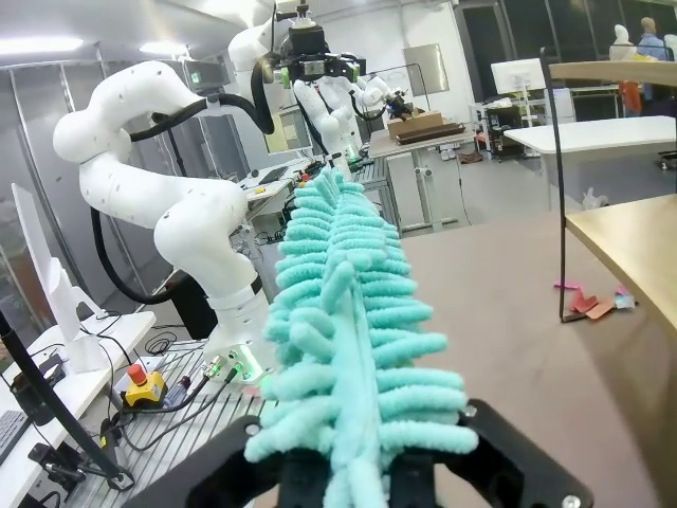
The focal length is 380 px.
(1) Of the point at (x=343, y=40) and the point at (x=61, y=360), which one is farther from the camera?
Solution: point at (x=343, y=40)
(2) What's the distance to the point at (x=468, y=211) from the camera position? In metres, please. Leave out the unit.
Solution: 3.31
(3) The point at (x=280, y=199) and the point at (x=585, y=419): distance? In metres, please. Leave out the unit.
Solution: 2.21
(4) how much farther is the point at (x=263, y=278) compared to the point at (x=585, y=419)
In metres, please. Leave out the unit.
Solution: 2.00
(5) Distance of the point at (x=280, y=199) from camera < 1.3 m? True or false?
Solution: false
